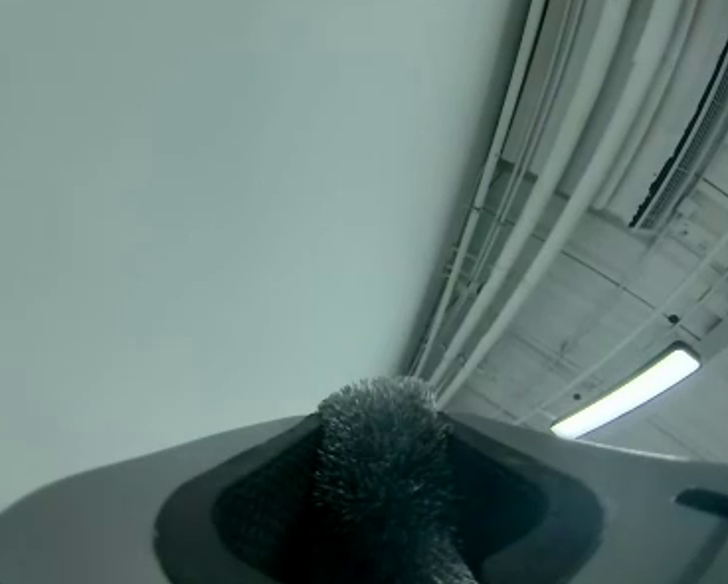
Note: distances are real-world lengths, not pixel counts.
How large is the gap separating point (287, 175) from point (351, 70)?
22.6 centimetres

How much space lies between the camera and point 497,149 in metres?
1.086

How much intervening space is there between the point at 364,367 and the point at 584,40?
5.886 ft

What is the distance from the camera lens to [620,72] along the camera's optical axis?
2.366 feet

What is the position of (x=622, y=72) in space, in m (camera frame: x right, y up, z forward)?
(0.944, 0.793, 0.717)

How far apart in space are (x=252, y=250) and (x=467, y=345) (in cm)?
184.1

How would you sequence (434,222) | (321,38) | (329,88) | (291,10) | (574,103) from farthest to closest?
1. (434,222)
2. (574,103)
3. (329,88)
4. (321,38)
5. (291,10)

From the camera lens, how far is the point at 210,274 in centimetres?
47.4

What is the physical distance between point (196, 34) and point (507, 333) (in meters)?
2.279

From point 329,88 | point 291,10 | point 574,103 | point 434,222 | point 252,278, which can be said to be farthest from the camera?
point 434,222

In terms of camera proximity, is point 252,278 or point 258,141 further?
point 252,278

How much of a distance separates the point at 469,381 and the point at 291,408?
80.29 inches

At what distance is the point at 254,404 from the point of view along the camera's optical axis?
2.766ft

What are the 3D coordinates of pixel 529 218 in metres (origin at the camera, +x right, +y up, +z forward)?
(0.724, 0.316, 1.185)

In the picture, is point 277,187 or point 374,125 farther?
point 374,125

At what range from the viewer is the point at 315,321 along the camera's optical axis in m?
0.890

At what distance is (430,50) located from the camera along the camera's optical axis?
59.3 centimetres

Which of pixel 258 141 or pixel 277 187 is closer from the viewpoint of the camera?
pixel 258 141

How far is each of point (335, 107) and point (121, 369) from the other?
1.907 ft

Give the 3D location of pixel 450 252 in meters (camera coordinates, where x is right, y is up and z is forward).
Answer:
(0.513, 0.234, 1.732)

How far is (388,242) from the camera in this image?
3.288 feet

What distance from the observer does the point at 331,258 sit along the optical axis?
2.522ft

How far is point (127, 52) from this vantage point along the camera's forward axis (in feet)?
0.675
